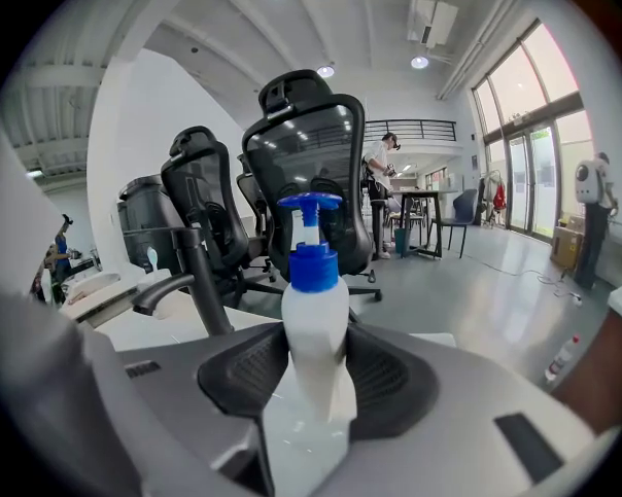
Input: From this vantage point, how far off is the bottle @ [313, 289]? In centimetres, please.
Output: 9.1 centimetres
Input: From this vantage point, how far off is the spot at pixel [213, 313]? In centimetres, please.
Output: 19.9 centimetres
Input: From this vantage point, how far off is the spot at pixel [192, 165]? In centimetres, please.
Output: 62.1 centimetres
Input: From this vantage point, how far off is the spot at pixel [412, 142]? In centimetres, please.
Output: 397.1 centimetres
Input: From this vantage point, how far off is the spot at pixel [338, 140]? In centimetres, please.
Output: 44.2 centimetres
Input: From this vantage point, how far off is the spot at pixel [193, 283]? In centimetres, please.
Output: 17.8 centimetres
